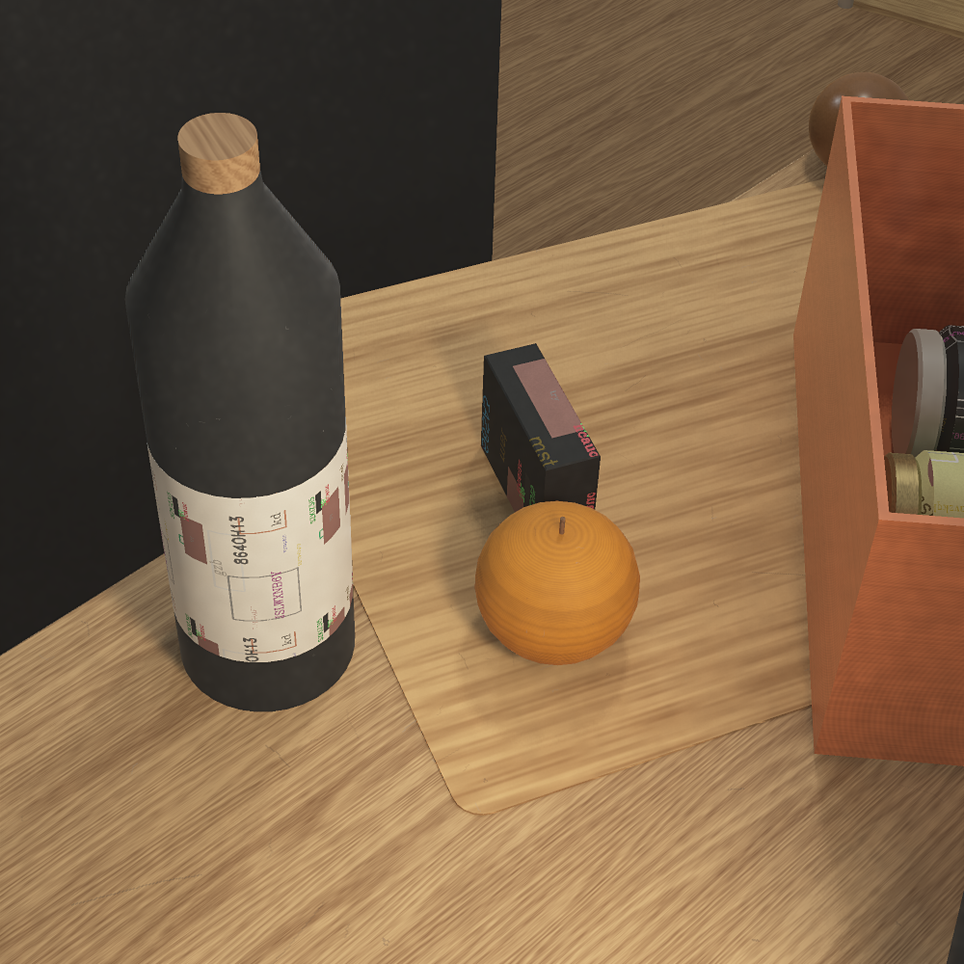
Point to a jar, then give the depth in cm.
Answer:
(929, 392), 95.1 cm

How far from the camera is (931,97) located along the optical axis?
2.39 m

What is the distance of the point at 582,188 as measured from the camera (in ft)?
7.35

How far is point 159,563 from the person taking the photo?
95.3cm

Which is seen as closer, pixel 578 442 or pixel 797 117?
pixel 578 442

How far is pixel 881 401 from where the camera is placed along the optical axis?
3.420 ft

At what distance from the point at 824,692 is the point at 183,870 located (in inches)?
12.19

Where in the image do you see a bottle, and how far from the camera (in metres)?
[246, 429], 0.747 metres

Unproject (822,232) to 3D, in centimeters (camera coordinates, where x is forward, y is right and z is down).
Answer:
(99.1, 18.5, -13.5)

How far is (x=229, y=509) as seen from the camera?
782mm

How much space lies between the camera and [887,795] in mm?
866

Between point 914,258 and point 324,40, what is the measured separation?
0.51m

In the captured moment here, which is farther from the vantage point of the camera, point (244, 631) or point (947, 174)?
point (947, 174)

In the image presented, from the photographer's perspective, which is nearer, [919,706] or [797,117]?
[919,706]

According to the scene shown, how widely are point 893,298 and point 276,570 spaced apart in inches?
16.94

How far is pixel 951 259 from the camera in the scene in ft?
3.37

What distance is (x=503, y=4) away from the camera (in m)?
2.51

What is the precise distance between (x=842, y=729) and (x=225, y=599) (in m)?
0.30

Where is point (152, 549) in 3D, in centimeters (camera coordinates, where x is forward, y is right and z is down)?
(153.6, -27.8, 5.7)
